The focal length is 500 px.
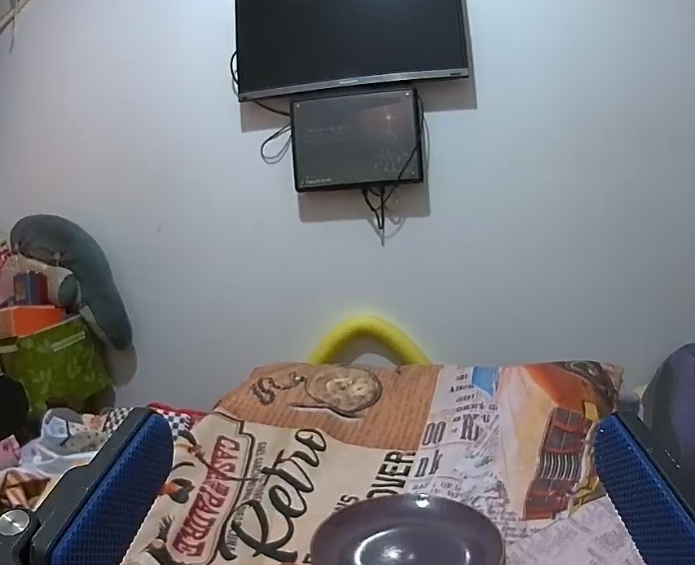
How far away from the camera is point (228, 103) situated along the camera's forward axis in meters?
1.587

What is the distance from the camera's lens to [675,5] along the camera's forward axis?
1.252m

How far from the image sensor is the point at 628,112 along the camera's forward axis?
1360mm

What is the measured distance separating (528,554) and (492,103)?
1333 millimetres

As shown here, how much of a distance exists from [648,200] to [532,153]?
419 mm

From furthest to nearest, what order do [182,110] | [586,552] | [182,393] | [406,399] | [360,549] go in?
1. [182,393]
2. [182,110]
3. [406,399]
4. [360,549]
5. [586,552]

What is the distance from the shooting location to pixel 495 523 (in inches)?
19.33

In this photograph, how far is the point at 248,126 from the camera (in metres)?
1.590

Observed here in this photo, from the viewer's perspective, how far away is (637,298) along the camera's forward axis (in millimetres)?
1453

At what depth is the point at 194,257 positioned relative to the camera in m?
1.693

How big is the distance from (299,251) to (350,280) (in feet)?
0.625

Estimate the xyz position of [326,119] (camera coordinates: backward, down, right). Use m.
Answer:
(-1.463, -0.489, -0.068)

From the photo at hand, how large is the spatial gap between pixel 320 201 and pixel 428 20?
2.175 ft

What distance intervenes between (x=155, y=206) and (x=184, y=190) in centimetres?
13.2

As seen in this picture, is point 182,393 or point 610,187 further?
point 182,393

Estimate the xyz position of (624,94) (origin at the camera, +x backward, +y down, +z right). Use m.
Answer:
(-1.352, -0.600, 0.875)

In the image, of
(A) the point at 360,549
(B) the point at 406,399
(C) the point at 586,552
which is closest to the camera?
(C) the point at 586,552

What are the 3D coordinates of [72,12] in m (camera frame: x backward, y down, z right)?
(-1.639, -1.098, -1.155)

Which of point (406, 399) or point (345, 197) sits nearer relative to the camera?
point (406, 399)

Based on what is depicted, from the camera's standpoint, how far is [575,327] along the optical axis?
59.32 inches

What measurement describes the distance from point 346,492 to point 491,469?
18.5 centimetres

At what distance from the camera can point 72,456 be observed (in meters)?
0.776

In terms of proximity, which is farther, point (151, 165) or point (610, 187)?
point (151, 165)
